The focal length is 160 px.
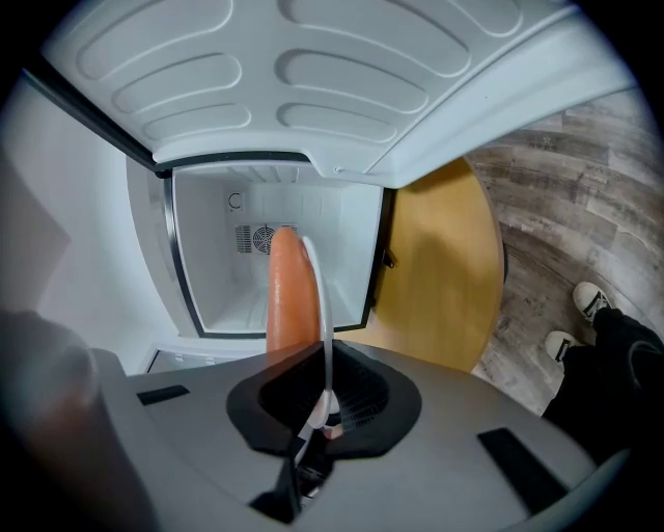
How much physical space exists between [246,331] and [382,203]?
17.26 inches

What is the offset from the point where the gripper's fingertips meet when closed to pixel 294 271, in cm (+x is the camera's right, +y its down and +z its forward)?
(-2.2, -4.7, 1.2)

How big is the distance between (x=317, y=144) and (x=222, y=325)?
44.2 centimetres

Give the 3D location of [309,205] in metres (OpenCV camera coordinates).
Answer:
(-0.070, -0.186, 0.474)

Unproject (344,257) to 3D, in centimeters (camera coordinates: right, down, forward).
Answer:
(4.2, -2.2, 49.5)

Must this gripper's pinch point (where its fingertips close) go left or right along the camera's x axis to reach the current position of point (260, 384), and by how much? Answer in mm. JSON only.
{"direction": "left", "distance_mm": 24}

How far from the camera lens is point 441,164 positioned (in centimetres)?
14.1

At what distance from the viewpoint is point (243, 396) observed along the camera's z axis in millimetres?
45

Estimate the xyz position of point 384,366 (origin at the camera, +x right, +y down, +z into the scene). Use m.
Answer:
(0.028, 0.053, 0.071)

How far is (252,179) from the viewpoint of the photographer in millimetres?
351

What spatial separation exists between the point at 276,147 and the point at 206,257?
32.5cm

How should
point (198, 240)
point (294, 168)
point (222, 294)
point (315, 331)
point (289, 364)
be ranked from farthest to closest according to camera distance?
1. point (222, 294)
2. point (198, 240)
3. point (294, 168)
4. point (315, 331)
5. point (289, 364)

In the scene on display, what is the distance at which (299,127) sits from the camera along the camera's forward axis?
0.504 feet

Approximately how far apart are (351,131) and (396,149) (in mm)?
67

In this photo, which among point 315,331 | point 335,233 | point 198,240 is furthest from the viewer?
point 335,233

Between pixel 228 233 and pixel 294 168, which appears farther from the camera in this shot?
pixel 228 233

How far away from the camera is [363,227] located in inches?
14.72

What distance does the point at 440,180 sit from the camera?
0.213 m

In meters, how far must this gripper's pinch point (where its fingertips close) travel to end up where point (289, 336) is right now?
0.026

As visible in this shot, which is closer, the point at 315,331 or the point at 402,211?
the point at 315,331

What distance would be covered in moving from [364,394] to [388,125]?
0.253 meters

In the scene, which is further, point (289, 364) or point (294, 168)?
point (294, 168)

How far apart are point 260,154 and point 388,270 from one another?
350 mm

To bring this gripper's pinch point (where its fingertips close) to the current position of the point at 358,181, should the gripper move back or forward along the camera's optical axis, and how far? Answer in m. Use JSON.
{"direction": "forward", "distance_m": 0.092}

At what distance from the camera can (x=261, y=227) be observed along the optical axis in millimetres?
460

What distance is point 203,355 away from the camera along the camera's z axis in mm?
1018

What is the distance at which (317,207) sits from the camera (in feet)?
1.585
